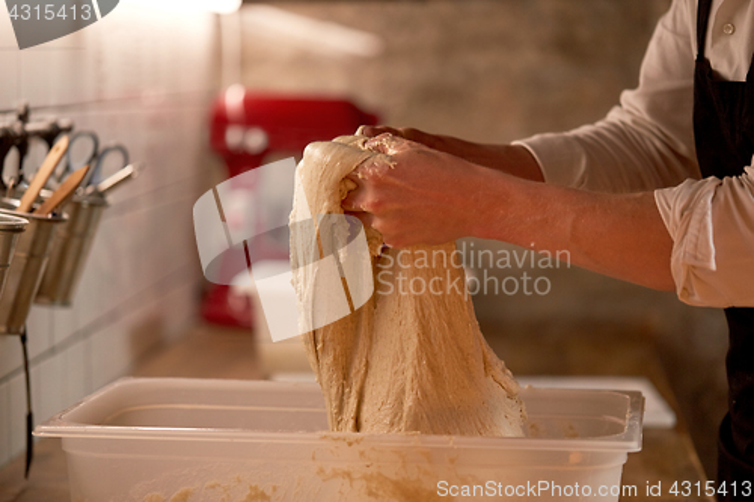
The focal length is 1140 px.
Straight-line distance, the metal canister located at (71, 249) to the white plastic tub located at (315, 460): 0.44 m.
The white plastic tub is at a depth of 0.93 m.
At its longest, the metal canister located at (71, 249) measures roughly 0.13 m.
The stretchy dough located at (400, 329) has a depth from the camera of 1.02 m.
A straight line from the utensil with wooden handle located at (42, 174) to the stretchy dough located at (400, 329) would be 0.37 m long.
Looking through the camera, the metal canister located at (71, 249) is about 1.23 m away.
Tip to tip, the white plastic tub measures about 0.50 m.
